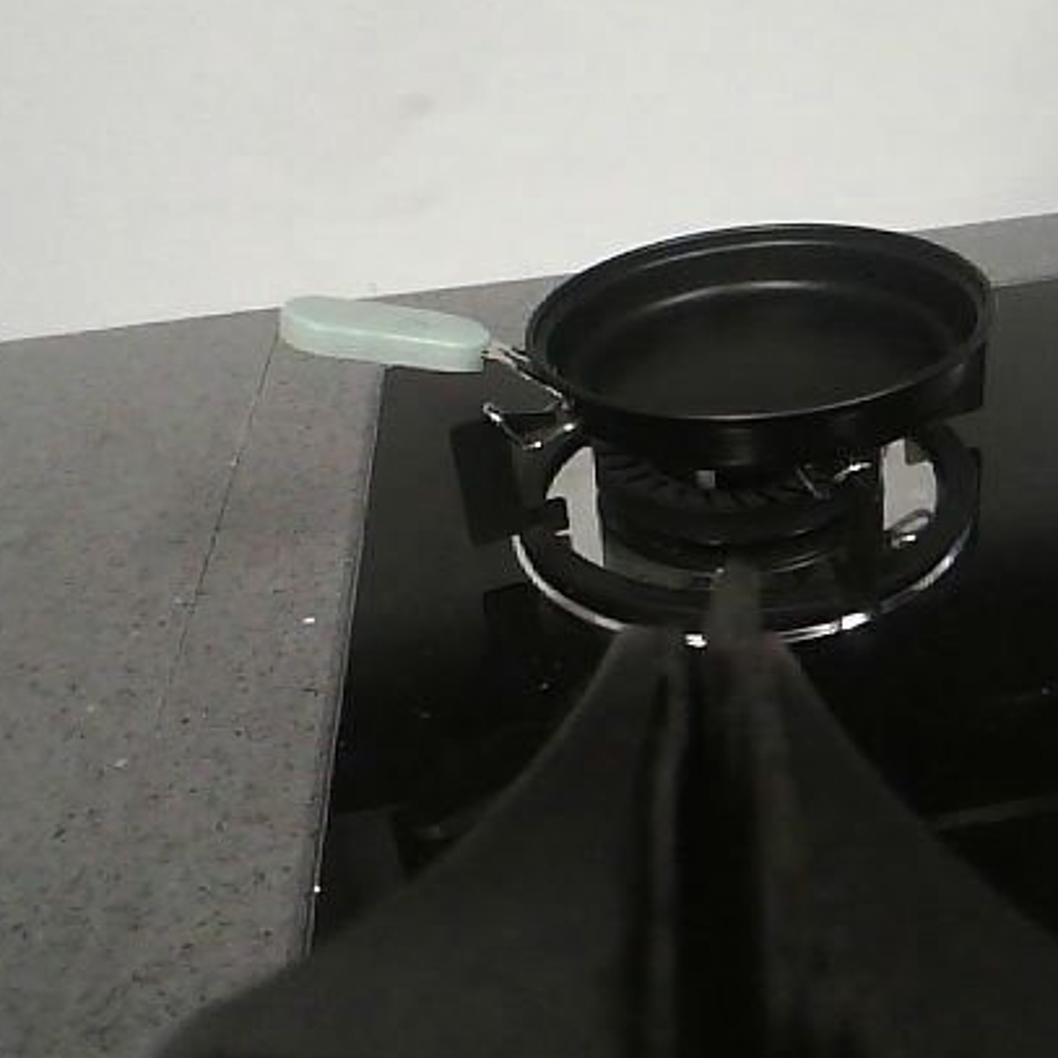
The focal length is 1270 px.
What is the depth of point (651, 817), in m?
0.08
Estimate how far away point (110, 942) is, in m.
0.34
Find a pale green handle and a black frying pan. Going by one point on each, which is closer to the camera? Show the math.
Pale green handle: pixel (388, 334), depth ≈ 40.2 cm
Black frying pan: pixel (775, 344), depth ≈ 49.3 cm
Compare the depths: 40.2 < 49.3
Closer: pale green handle
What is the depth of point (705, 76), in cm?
68.7
